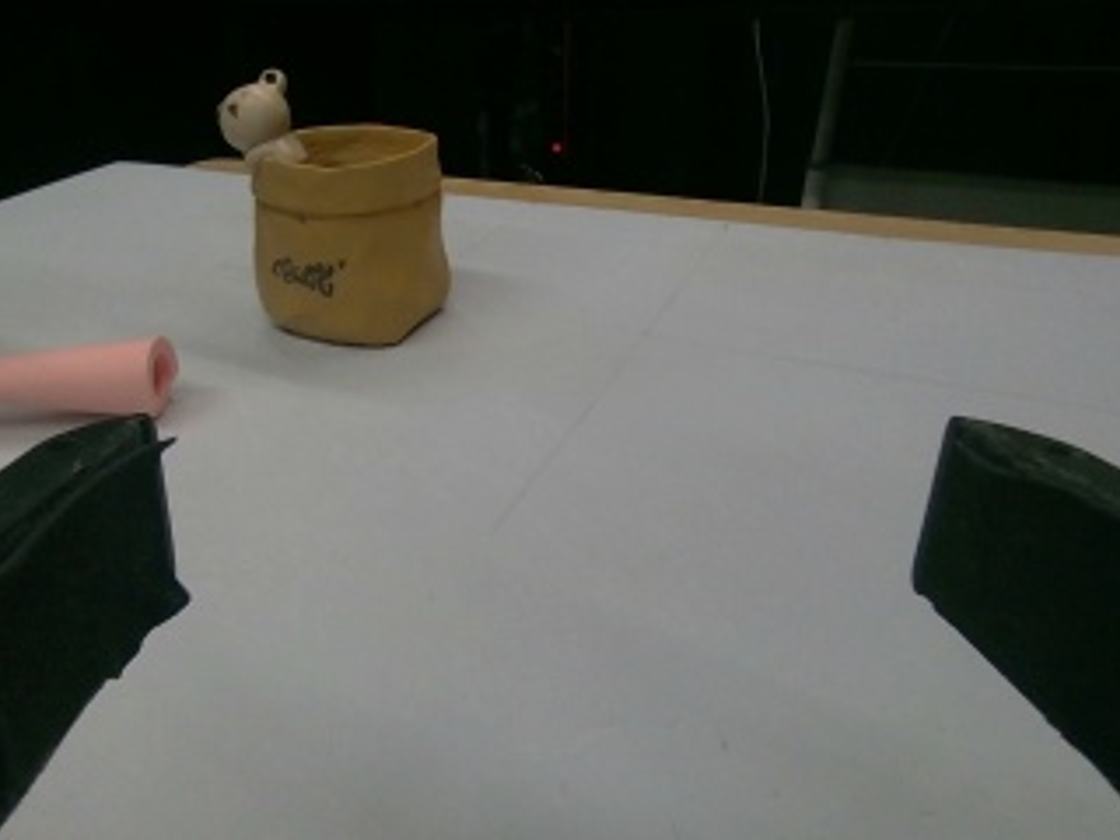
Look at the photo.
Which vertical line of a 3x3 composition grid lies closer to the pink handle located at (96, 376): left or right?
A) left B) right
A

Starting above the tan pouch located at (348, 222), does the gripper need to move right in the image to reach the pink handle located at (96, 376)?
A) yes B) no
B

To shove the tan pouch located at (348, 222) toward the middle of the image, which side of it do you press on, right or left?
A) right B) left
B

